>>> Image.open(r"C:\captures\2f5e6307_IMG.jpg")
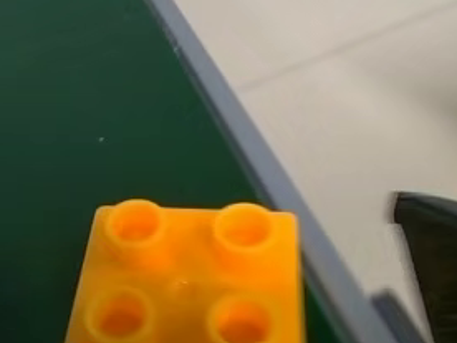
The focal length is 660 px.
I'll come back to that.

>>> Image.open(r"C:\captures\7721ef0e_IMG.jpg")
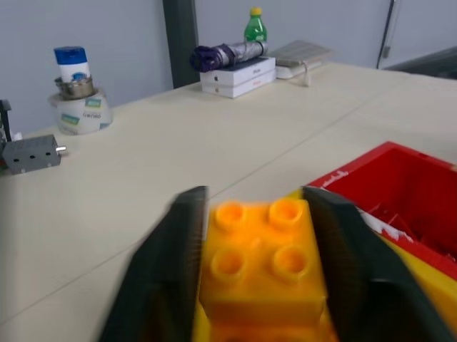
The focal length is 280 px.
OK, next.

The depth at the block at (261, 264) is 7.4 cm.
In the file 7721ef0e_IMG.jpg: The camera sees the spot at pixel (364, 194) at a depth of 24.7 cm.
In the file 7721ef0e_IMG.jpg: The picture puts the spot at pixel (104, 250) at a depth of 26.3 cm.
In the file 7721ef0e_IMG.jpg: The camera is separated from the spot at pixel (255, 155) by 39.8 cm.
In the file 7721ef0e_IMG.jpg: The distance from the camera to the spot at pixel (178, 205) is 8.8 cm.
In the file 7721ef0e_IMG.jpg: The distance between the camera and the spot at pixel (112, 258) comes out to 25.4 cm.
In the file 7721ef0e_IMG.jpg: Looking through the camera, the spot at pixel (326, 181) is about 21.2 cm away.
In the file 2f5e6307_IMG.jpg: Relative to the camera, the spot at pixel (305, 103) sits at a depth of 27.1 cm.
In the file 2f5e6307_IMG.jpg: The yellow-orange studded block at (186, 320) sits 8.6 cm from the camera.
